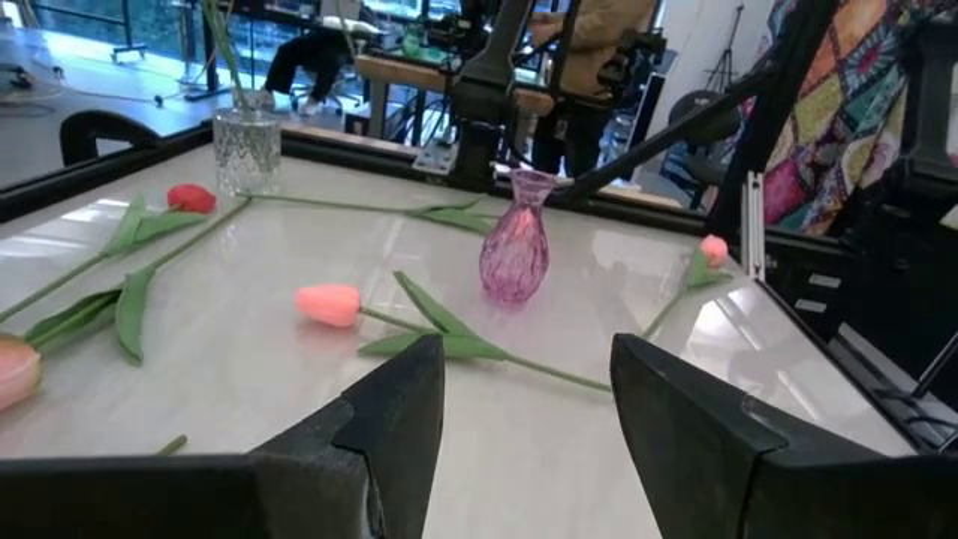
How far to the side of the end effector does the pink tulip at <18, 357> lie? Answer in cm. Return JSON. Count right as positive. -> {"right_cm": -24.0}
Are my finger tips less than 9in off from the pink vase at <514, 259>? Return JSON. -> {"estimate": false}
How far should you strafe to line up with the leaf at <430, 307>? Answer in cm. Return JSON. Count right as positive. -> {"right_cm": -5.0}
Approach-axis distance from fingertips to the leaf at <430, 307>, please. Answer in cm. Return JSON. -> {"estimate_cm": 22.8}
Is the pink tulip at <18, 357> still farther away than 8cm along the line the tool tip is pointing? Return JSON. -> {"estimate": true}
